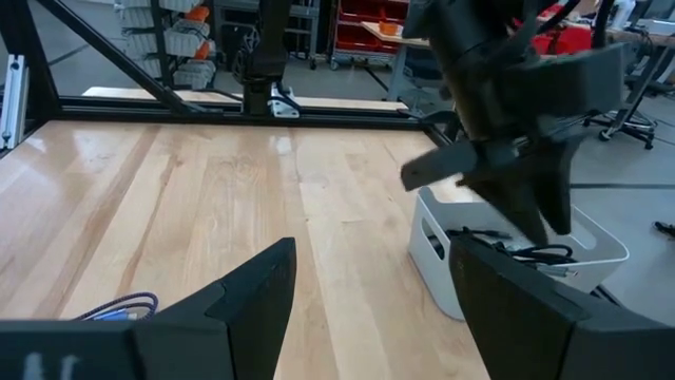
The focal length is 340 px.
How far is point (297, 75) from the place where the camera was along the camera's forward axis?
3510 mm

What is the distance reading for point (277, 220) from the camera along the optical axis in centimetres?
43.6

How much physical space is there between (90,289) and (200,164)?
0.247 metres

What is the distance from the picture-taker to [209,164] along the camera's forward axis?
52.6 cm

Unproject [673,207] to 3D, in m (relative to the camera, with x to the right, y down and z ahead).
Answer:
(2.236, 0.107, 2.248)

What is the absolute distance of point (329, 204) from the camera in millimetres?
478

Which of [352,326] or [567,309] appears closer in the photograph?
[567,309]

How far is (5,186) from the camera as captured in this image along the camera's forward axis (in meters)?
0.424

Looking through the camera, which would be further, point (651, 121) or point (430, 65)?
point (651, 121)

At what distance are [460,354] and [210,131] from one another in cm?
53.1

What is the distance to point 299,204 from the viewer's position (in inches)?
18.46

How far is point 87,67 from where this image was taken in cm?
312.2

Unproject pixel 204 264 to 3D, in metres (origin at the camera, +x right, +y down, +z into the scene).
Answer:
(-0.144, 0.078, 0.360)

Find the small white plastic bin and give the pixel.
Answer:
(430,263)

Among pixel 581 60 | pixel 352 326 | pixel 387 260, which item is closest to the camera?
pixel 581 60

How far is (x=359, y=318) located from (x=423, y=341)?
63 mm

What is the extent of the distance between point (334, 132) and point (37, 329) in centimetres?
65.9

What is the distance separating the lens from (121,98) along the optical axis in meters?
0.650
